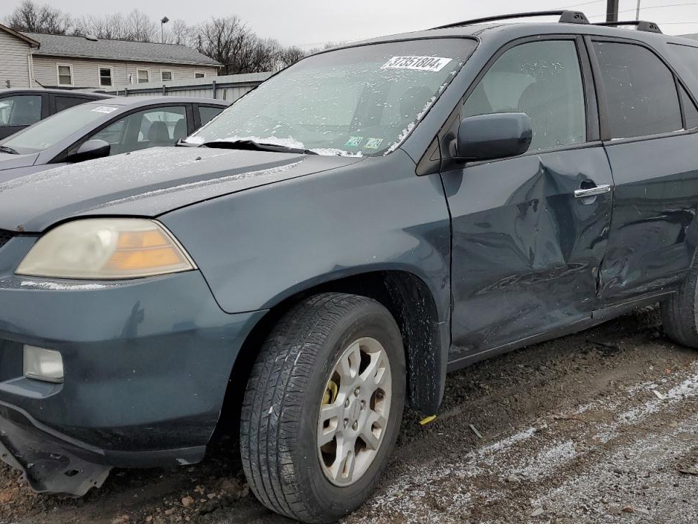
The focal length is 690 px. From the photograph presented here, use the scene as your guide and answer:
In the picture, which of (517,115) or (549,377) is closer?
(517,115)

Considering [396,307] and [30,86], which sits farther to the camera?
[30,86]

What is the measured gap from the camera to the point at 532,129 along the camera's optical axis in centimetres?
282

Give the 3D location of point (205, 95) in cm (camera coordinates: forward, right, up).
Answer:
(1791, -368, 426)

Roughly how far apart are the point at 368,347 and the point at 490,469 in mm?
811

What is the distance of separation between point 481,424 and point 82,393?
188 centimetres

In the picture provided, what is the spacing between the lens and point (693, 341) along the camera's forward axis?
4.02 m

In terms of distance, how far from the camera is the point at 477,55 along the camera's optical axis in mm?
2893

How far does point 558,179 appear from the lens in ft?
9.86

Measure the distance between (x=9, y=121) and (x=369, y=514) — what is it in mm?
7471

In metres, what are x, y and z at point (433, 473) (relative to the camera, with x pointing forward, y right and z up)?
(2.75, 0.34, -0.84)

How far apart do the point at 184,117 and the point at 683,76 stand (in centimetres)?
453

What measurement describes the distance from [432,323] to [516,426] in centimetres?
89

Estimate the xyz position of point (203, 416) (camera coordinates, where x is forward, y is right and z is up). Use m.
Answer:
(2.09, -0.44, -0.47)

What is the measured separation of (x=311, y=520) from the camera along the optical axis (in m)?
2.30

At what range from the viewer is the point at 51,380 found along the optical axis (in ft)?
6.67

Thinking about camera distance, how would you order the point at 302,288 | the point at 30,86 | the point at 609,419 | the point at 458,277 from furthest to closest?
the point at 30,86 → the point at 609,419 → the point at 458,277 → the point at 302,288

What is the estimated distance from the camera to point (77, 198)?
228cm

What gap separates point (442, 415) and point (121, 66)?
137 ft

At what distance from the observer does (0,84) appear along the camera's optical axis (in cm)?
3100

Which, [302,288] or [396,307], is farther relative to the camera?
[396,307]

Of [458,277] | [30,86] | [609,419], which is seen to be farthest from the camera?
[30,86]

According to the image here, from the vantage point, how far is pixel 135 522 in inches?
95.9
